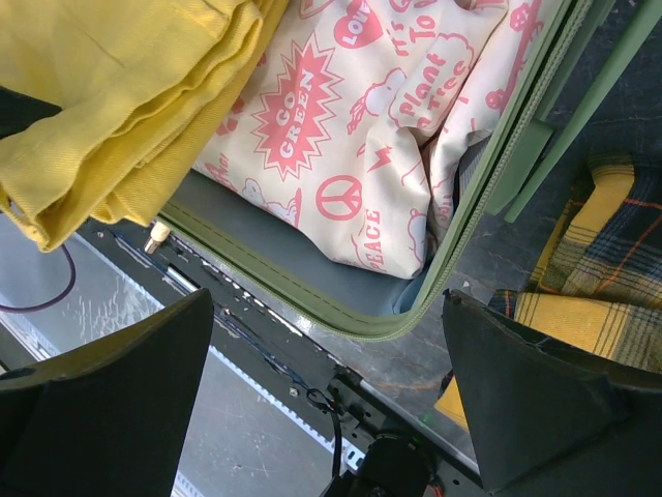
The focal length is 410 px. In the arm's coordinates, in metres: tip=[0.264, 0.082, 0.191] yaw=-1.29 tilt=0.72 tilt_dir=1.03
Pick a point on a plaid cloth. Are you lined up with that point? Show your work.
Plaid cloth: pixel (592, 295)
Spot straight below the gripper: (414, 225)
Offset right in the picture ≈ 0.096 m
Offset up in the picture ≈ -0.044 m
Picture right, in the arm's axes = (cos(yaw), sin(yaw)) = (cos(-1.29), sin(-1.29)) = (0.277, -0.961)
Picture up, in the arm's axes = (-sin(yaw), cos(yaw)) = (0.961, 0.277)
Move = offset right × picture right + offset up × picture up = 0.096 × (0.277, -0.961) + (-0.044) × (0.961, 0.277) = (-0.016, -0.104) m
Goal = tip + move = (0.264, 0.082) + (-0.016, -0.104) = (0.248, -0.022) m
Distance to move = √((-0.016)² + (-0.104)²) = 0.105 m
Lined up (within 0.02 m)? 0.105 ≥ 0.02, so no
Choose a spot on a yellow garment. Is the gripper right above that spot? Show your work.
Yellow garment: pixel (143, 77)
Spot straight below the gripper: (414, 225)
Offset right in the picture ≈ -0.129 m
Offset up in the picture ≈ 0.076 m
Picture right, in the arm's axes = (cos(yaw), sin(yaw)) = (cos(-1.29), sin(-1.29)) = (0.277, -0.961)
Picture up, in the arm's axes = (-sin(yaw), cos(yaw)) = (0.961, 0.277)
Move = offset right × picture right + offset up × picture up = -0.129 × (0.277, -0.961) + 0.076 × (0.961, 0.277) = (0.037, 0.145) m
Goal = tip + move = (0.264, 0.082) + (0.037, 0.145) = (0.301, 0.227) m
Distance to move = √(0.037² + 0.145²) = 0.150 m
Lined up (within 0.02 m)? 0.150 ≥ 0.02, so no
